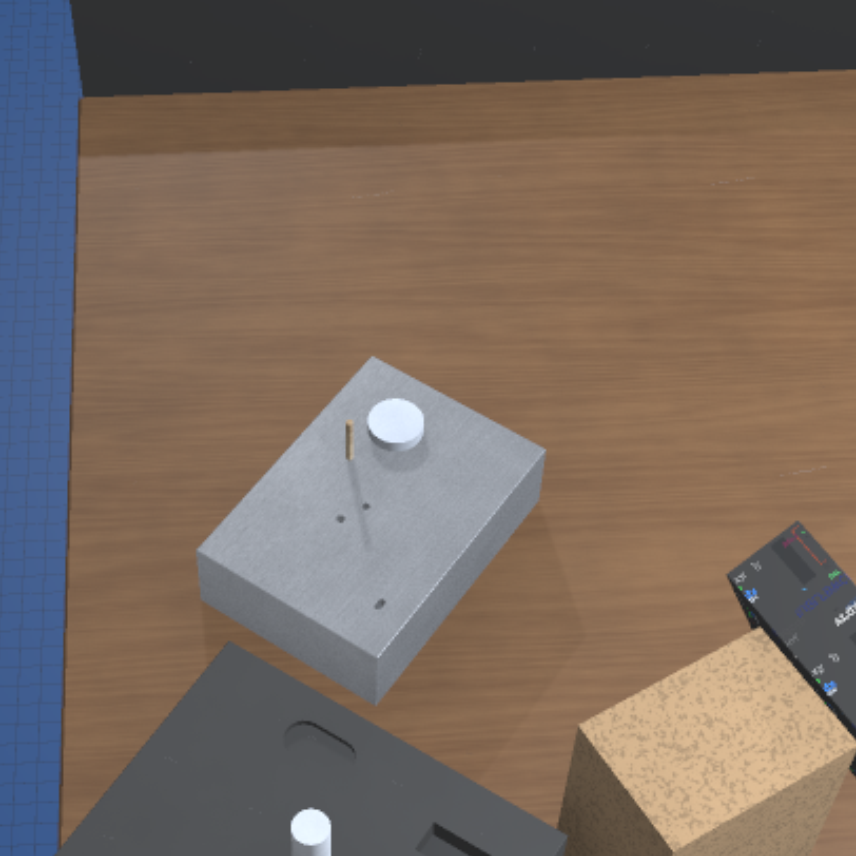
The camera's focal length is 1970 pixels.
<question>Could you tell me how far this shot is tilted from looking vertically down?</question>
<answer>38°.</answer>
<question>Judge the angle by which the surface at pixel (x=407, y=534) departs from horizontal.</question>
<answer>0°.</answer>
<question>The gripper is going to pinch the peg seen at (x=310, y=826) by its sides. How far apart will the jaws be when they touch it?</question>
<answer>2 centimetres.</answer>
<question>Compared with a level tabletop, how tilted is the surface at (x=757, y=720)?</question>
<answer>0°.</answer>
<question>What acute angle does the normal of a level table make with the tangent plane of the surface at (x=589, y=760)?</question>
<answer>1°.</answer>
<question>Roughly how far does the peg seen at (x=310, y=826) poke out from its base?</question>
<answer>4 centimetres.</answer>
